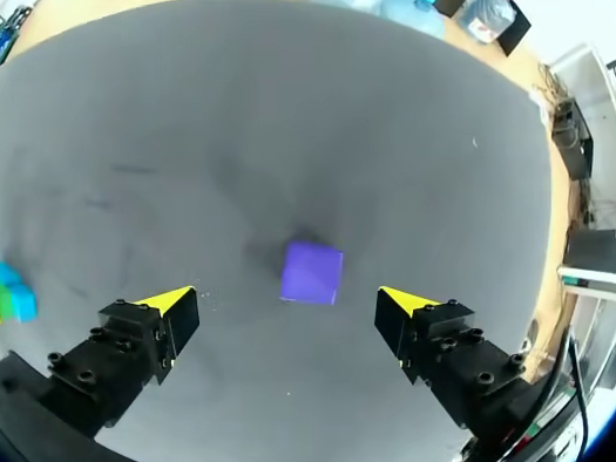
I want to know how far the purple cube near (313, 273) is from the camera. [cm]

13.1 cm

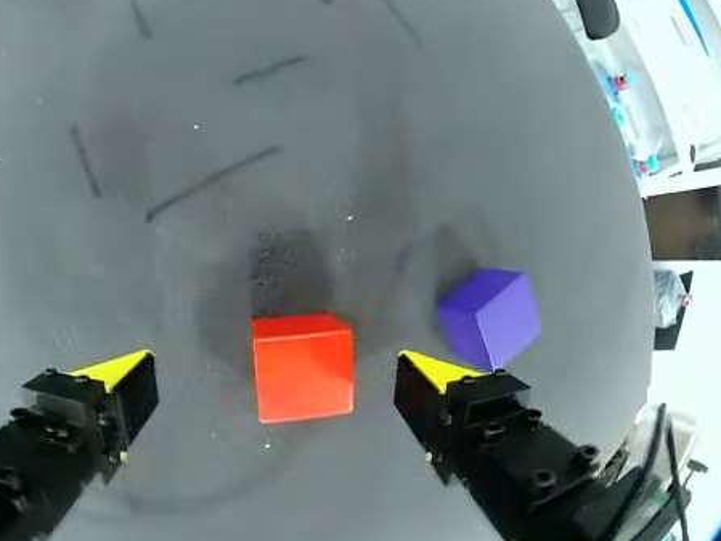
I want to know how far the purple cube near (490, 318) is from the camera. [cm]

11.9 cm

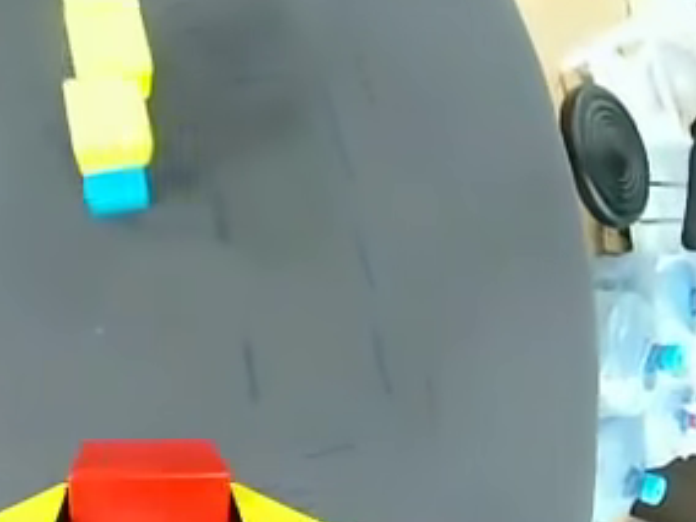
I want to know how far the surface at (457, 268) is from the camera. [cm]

34.3 cm

